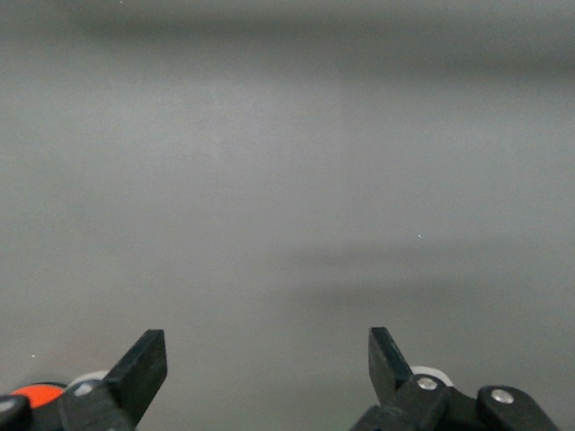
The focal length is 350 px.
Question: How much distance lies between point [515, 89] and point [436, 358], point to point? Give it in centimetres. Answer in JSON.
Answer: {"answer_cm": 49.9}

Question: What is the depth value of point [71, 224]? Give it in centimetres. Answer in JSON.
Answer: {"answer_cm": 58.8}

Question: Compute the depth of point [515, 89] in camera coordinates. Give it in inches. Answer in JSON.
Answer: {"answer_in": 23.1}

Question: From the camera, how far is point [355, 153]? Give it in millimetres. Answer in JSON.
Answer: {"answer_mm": 591}

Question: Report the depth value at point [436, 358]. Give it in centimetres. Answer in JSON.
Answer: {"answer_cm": 64.9}

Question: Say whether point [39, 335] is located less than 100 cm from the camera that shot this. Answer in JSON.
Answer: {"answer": true}

